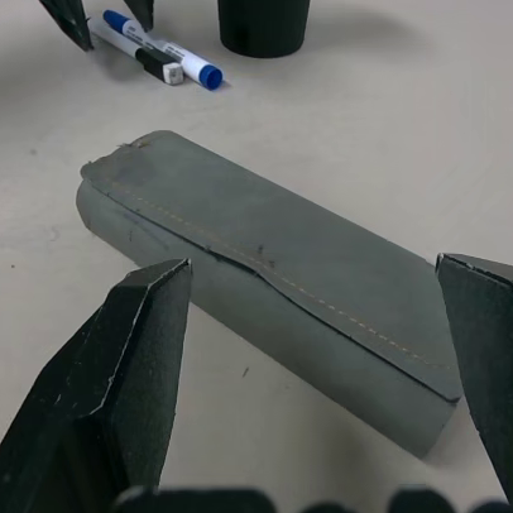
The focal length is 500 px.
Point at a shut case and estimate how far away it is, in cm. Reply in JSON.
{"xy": [269, 276], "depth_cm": 15.6}
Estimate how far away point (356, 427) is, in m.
0.15
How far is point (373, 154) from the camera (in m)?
0.25
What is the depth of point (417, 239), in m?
0.21
